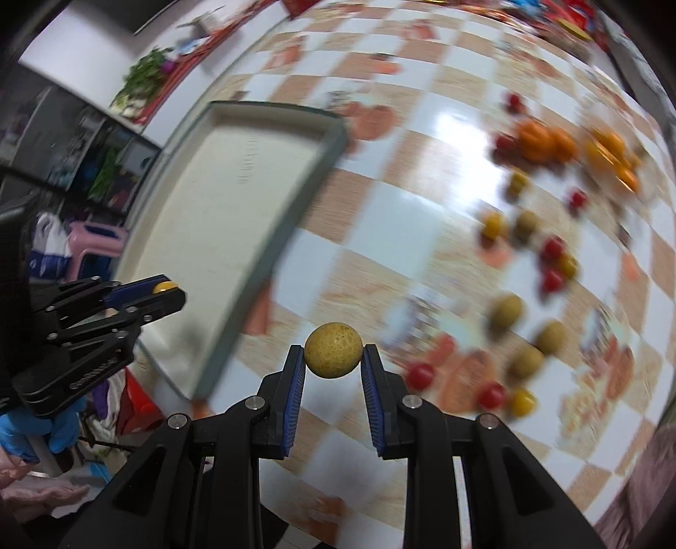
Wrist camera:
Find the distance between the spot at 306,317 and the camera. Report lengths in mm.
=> Approximately 210 millimetres.
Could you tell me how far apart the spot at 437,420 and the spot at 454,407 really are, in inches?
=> It's about 5.2 inches.
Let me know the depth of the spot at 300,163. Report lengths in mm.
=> Approximately 230 millimetres.
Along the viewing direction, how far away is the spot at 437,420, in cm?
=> It's about 6.3 centimetres away.
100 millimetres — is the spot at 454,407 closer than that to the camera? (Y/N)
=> N
